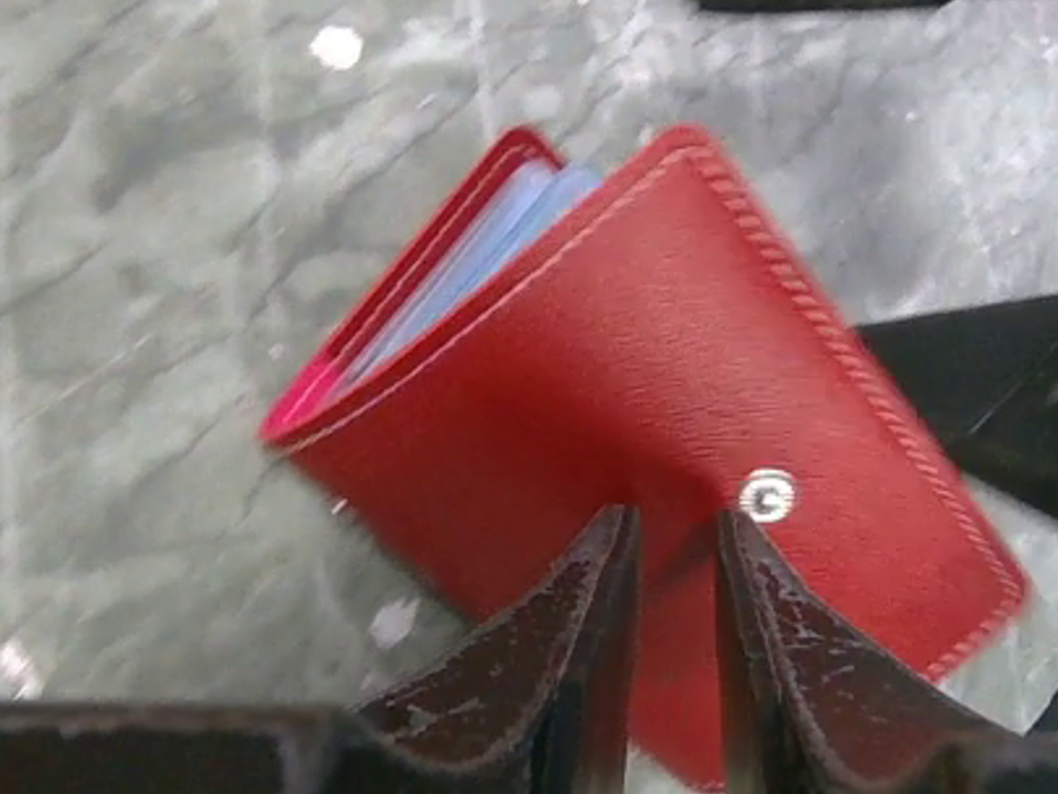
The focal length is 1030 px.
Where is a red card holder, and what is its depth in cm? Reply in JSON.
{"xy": [654, 359], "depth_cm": 14.3}
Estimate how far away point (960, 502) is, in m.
0.17
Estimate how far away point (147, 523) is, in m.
0.14
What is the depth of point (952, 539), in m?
0.17
